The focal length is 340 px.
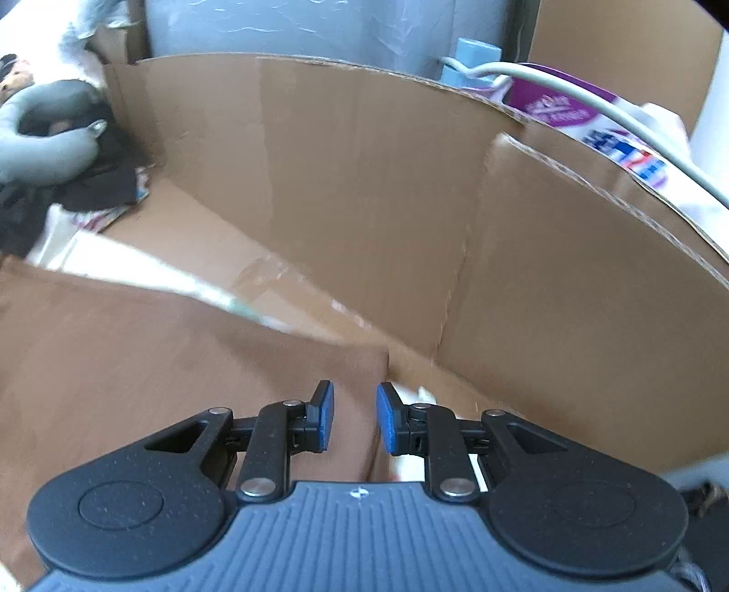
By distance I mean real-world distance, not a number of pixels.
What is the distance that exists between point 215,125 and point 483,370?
0.341m

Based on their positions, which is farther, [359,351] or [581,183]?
[359,351]

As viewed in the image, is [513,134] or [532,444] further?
[513,134]

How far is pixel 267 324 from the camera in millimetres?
296

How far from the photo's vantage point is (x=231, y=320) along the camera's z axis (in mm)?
270

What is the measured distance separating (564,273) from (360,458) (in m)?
0.161

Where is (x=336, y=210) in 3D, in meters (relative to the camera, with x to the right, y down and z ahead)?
(-0.026, -0.078, 0.246)

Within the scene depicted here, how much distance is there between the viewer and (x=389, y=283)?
10.11 inches

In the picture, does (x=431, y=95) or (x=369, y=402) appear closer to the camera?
(x=431, y=95)

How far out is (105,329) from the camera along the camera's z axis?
0.242 meters

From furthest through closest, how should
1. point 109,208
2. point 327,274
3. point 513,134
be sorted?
1. point 109,208
2. point 327,274
3. point 513,134

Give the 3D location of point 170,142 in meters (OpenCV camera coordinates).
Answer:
(-0.284, -0.244, 0.376)

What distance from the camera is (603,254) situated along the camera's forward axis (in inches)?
4.71

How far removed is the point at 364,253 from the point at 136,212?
0.384m

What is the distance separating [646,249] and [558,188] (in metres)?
0.045

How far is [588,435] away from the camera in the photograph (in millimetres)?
210

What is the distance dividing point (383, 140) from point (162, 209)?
0.377 meters

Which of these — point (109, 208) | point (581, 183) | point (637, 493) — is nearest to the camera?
point (637, 493)

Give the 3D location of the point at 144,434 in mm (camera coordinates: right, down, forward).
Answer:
(-167, 88, 199)

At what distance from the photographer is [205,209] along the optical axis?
0.401m

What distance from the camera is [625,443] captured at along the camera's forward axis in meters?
0.185

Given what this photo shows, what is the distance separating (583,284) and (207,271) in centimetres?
33.7

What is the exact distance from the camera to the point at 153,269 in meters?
0.309
